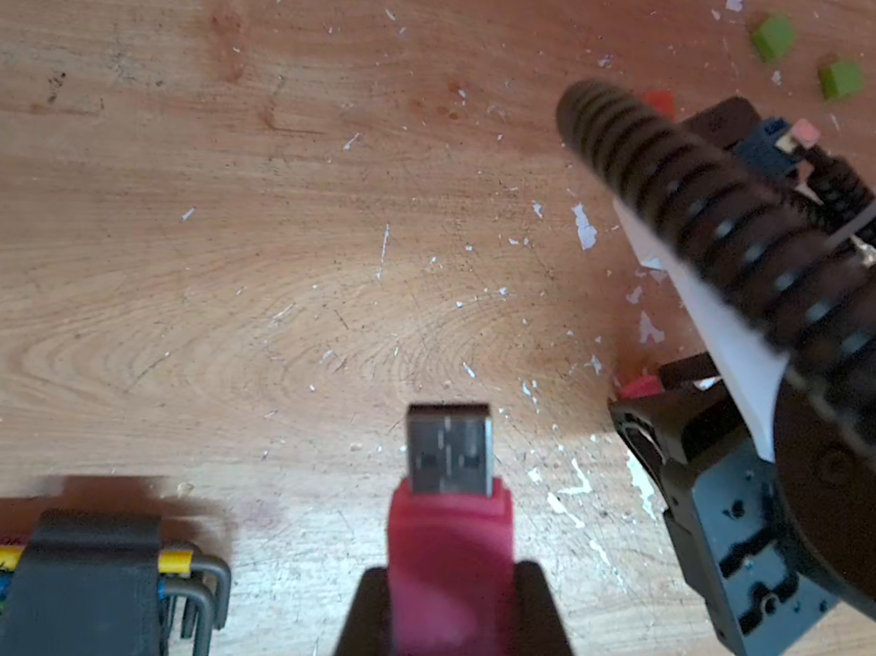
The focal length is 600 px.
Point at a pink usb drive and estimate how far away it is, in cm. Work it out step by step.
Location: (453, 628)
Edges: (389, 578), (513, 578)
Size in pixels = 513 - 389 = 124 px
Actual size ≈ 1.8 cm
Distance = focal length × actual size / size in pixels = 600 × 1.8 / 124 = 8.7 cm
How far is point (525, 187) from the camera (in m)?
0.265
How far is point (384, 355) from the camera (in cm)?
24.4
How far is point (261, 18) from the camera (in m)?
0.234
